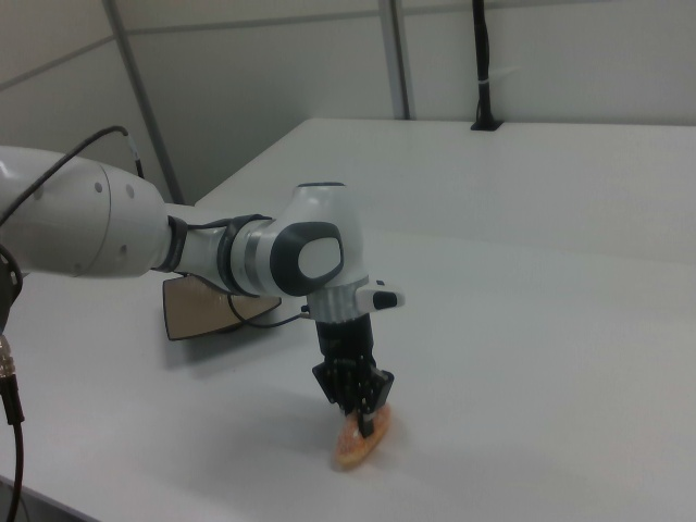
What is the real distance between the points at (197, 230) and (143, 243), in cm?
20.0
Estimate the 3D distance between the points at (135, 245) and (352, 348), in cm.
35.8
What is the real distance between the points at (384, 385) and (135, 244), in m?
0.402
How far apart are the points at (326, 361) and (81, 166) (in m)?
0.460
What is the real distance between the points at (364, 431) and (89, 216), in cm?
50.7
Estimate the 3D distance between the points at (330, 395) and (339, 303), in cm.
16.4
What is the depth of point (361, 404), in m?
0.899
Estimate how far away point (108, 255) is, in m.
0.587
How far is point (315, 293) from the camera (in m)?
0.851
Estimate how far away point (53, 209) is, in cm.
54.5
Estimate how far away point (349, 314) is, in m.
0.852
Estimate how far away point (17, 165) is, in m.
0.536
